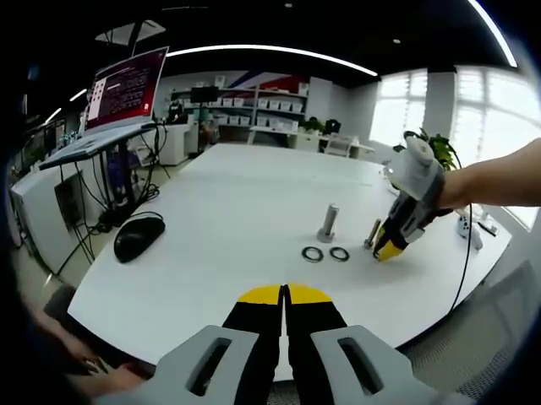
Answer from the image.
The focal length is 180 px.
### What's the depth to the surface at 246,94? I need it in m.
Maybe 4.469 m.

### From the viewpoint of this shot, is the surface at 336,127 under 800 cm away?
yes

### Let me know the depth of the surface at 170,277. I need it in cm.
Maybe 19.2 cm.

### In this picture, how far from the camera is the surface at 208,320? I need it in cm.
Approximately 15.5 cm.

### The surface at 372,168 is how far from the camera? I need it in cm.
104.5 cm, roughly.

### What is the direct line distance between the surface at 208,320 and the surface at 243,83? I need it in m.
Around 5.738 m.

